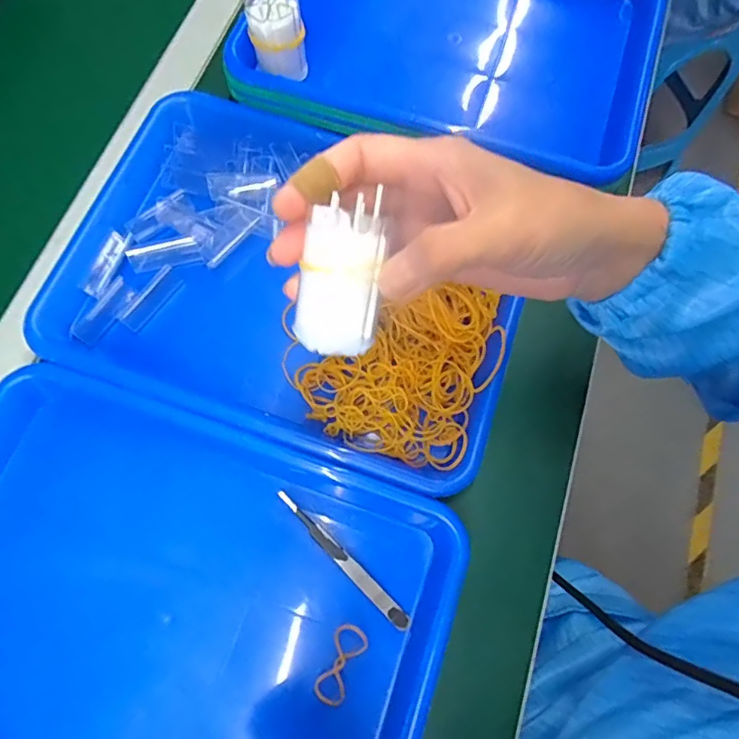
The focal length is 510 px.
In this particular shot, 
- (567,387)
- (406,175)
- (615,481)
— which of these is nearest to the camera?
(406,175)

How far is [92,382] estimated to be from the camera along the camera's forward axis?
35.0 centimetres

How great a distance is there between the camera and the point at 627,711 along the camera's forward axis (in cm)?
24.5

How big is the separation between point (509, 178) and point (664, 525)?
1.178 m

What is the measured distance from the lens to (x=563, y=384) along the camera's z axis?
1.323ft

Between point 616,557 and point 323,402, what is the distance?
3.485 feet

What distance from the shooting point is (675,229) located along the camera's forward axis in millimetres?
237

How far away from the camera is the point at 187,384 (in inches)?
14.32

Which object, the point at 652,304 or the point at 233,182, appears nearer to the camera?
the point at 652,304

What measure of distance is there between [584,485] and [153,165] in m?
1.139

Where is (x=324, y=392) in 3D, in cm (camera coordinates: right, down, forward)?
(-3.3, 1.7, 37.2)

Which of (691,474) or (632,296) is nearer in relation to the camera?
(632,296)

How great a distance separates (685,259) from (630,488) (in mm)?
1090

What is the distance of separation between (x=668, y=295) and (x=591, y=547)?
108.4 centimetres

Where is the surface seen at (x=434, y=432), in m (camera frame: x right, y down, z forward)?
(0.047, 0.045, 0.367)

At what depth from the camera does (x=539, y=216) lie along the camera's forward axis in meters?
0.217

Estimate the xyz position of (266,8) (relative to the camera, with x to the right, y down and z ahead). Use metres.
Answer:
(-0.075, -0.263, 0.373)

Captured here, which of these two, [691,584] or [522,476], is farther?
[691,584]

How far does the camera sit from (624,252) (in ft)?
0.787

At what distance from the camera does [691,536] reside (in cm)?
111.7

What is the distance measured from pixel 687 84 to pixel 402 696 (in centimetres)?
156.8

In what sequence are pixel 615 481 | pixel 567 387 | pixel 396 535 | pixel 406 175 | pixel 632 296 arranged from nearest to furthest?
pixel 406 175 < pixel 632 296 < pixel 396 535 < pixel 567 387 < pixel 615 481

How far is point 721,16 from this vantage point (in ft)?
3.011
